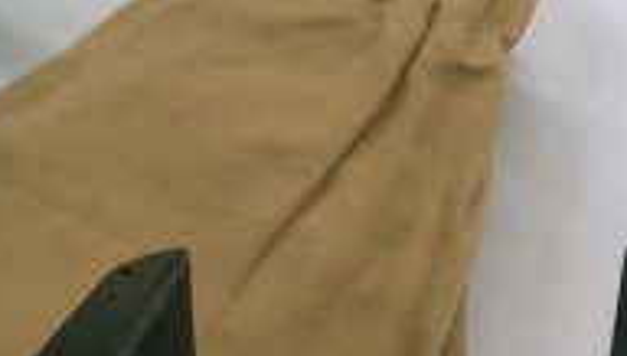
Verify: the surface at column 537, row 129 has smaller depth from the camera than the surface at column 321, row 83.
nope
The surface at column 204, row 106 is how far from the camera? In cm, please. Leave out the unit.
15.3
From this vantage point, how far off is the surface at column 550, row 50? In cm, please. Leave out the unit.
19.7
Tell me the distance from the viewpoint to the surface at column 357, row 31. In cm, please. Leave out the unit.
15.5
How far does the surface at column 351, row 115 lie from the point of view of this shot? In cm, please. Leave out the unit.
14.6
Find the real distance, not the image one, between the surface at column 537, row 129 and the surface at column 321, row 83. In cm, please. Leave out the unit.
6.4
Straight-line distance, the surface at column 357, row 31 to the surface at column 550, row 50? In cm, please. Leave out the unit.
7.0
